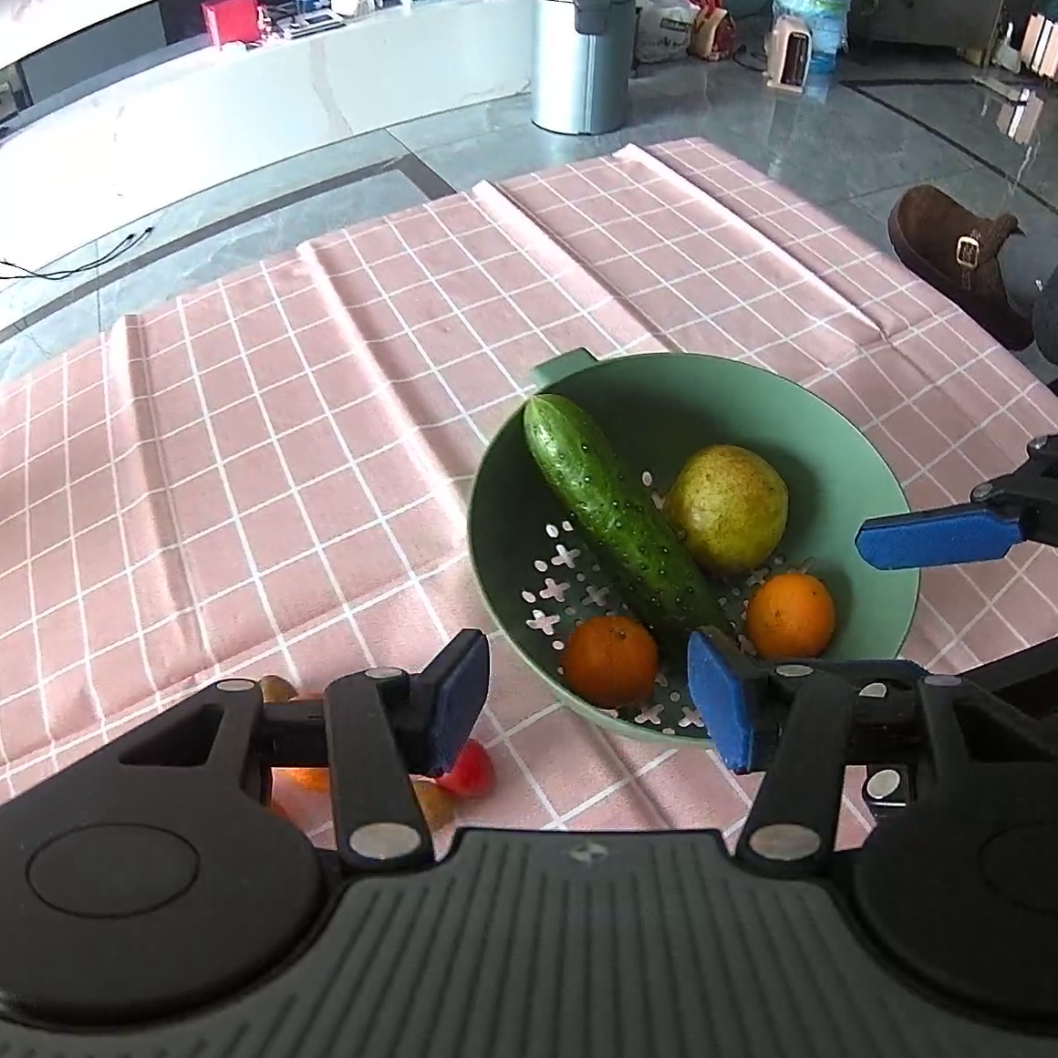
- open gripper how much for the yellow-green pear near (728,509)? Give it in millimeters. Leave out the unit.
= 59
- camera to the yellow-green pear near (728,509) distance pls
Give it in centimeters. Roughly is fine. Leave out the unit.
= 31
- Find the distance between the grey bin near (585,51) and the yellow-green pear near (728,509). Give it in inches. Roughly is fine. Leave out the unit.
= 57
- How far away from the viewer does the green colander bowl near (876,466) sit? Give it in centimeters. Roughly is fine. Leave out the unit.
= 30
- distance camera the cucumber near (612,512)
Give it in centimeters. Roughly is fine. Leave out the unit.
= 29
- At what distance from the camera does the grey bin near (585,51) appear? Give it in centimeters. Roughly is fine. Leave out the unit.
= 134
